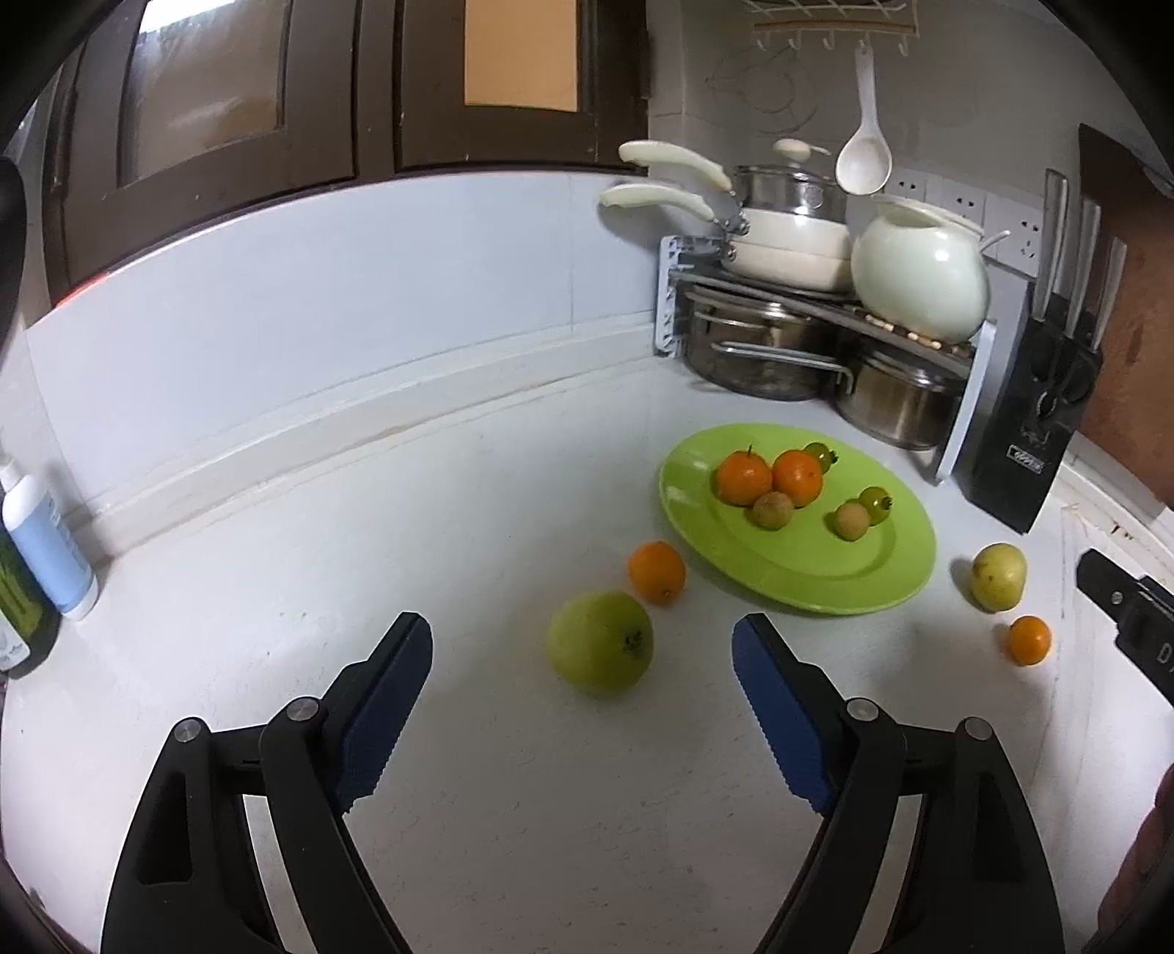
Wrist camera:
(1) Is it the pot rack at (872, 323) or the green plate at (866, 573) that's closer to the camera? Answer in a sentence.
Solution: Of the green plate at (866, 573) and the pot rack at (872, 323), the one nearer the lens is the green plate.
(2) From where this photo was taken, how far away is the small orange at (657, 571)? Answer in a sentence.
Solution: The distance from the camera to the small orange at (657, 571) comes out to 243 mm.
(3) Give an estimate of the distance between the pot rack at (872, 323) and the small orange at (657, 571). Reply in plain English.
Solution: Straight-line distance, the pot rack at (872, 323) to the small orange at (657, 571): 336 mm.
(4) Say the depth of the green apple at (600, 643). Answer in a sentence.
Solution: From where the picture was taken, the green apple at (600, 643) is about 185 mm away.
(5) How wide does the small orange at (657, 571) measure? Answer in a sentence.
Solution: A grasp on the small orange at (657, 571) requires a jaw opening of about 32 mm.
